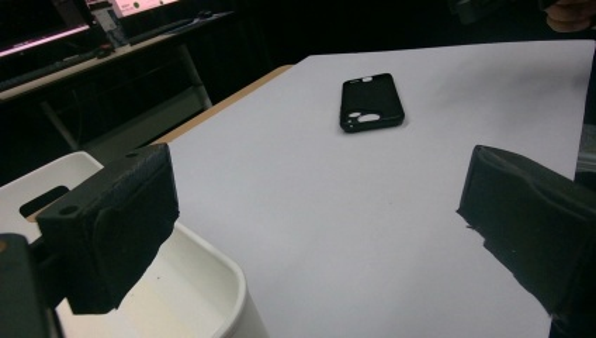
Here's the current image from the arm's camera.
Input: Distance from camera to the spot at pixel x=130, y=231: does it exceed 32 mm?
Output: Yes
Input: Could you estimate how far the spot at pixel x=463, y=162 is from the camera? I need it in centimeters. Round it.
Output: 29 cm
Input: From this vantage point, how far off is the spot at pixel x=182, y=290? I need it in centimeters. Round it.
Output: 23 cm
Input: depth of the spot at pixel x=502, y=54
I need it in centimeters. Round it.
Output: 47 cm
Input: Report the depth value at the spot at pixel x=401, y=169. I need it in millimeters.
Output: 300 mm
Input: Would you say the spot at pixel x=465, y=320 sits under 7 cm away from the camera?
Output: No
